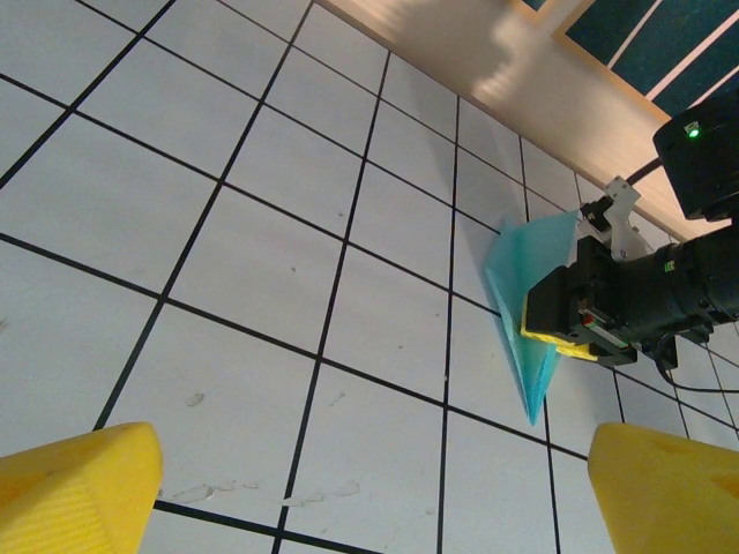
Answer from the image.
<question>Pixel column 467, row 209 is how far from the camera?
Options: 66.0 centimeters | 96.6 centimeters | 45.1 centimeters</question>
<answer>45.1 centimeters</answer>
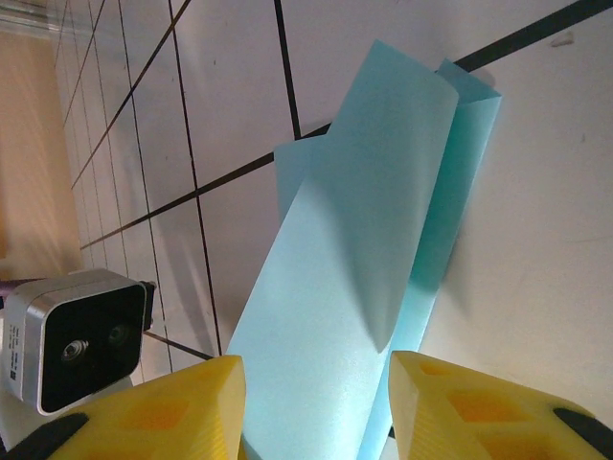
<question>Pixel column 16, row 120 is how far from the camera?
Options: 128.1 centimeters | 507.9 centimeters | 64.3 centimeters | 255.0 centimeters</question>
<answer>64.3 centimeters</answer>
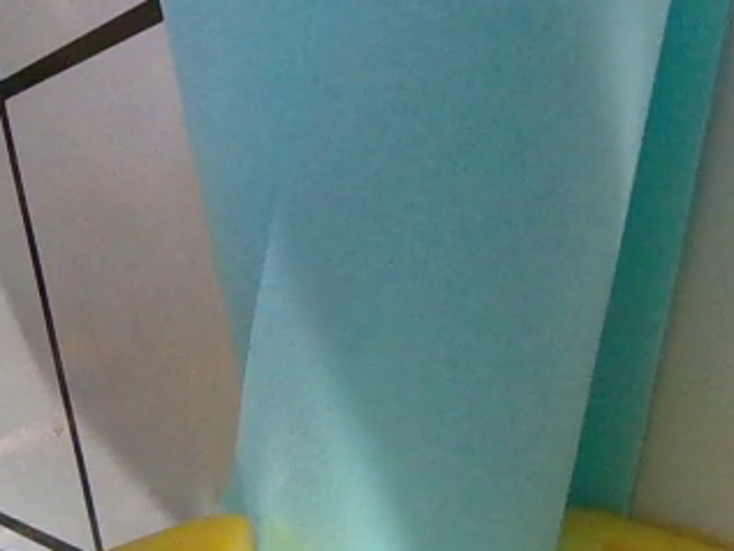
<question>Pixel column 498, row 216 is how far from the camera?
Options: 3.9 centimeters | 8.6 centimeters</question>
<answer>8.6 centimeters</answer>
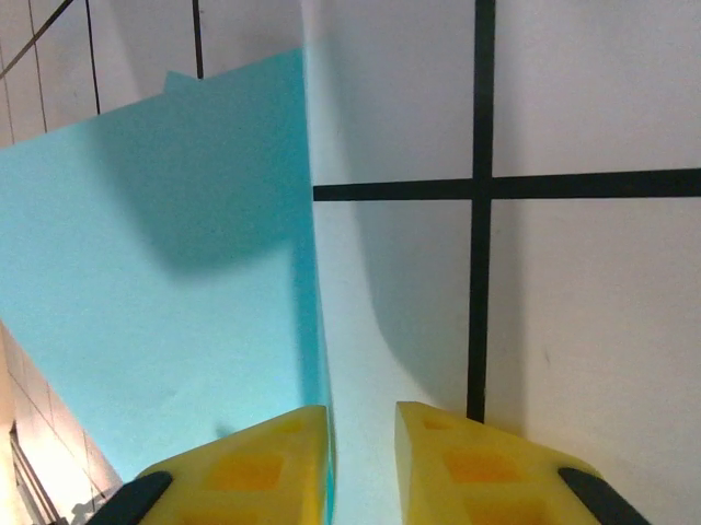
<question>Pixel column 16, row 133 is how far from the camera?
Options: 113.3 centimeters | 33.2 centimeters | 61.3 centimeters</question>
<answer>33.2 centimeters</answer>
